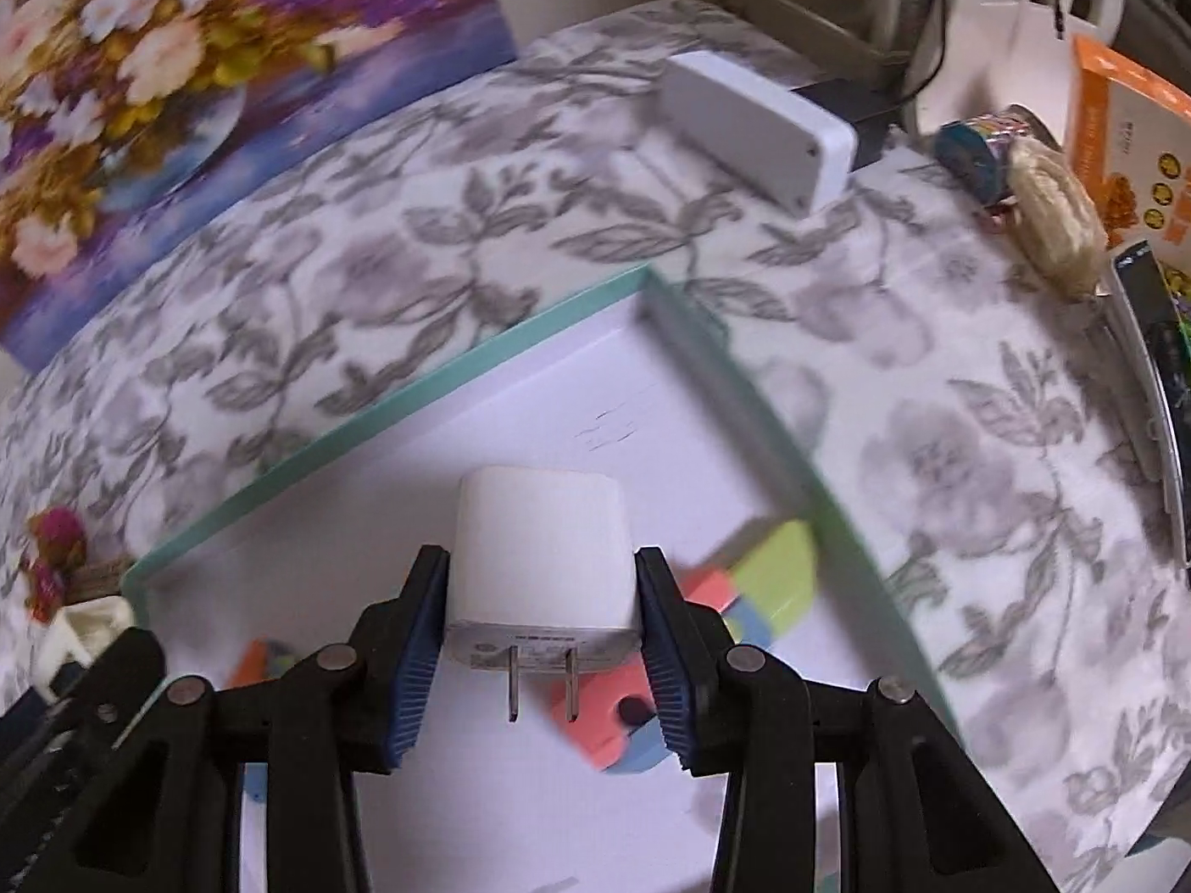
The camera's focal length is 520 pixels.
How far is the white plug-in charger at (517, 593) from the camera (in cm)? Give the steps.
True size ≈ 3.9 cm
Edges: (448, 589), (637, 600)
Size in pixels = √((637 − 448)² + (600 − 589)²) = 189 px
Distance from the camera = focal length × true size ÷ size in pixels = 520 × 3.9 ÷ 189 = 10.7 cm
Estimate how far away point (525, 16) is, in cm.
34.2
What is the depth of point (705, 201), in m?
0.237
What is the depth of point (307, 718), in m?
0.061
